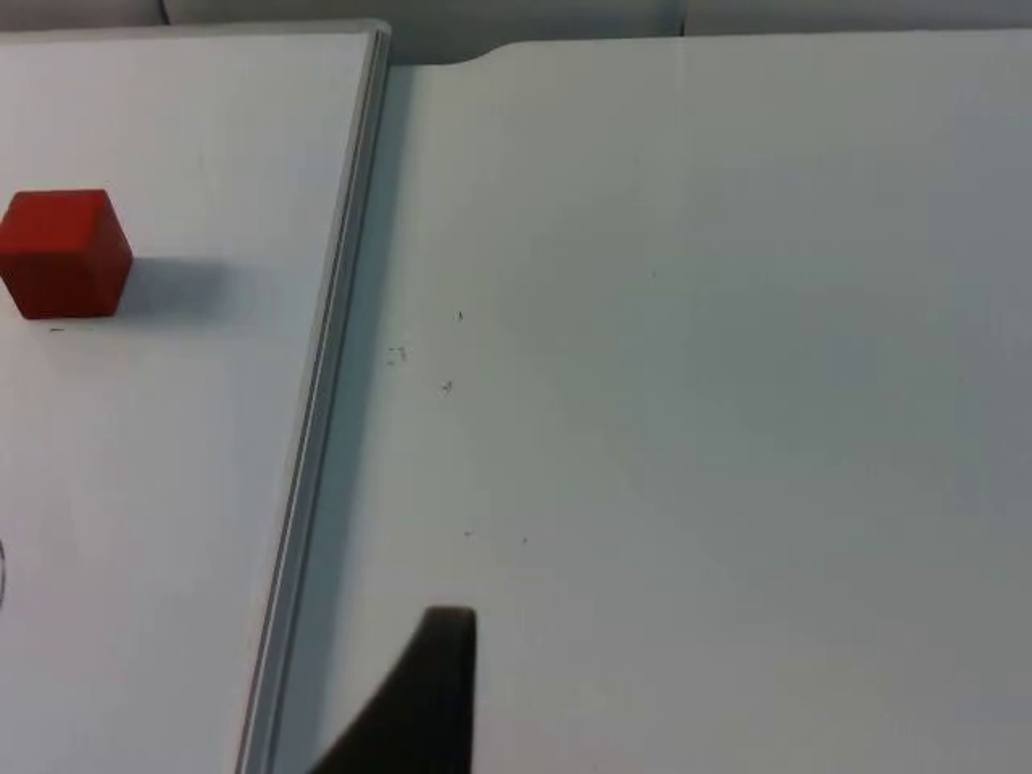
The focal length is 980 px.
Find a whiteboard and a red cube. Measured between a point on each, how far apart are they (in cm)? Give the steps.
Whiteboard: at (155, 431), depth ≈ 50.0 cm
Red cube: at (66, 257), depth ≈ 51.6 cm
Difference in the image plane ≈ 10.4 cm
Depth difference = 51.6 − 50.0 = 1.6 cm
Straight-line distance = √(difference in the image plane² + depth difference²) = √(10.4² + 1.6²) = 10.5 cm
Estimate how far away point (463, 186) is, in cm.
63.7
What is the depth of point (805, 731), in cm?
39.4
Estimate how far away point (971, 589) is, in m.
0.43
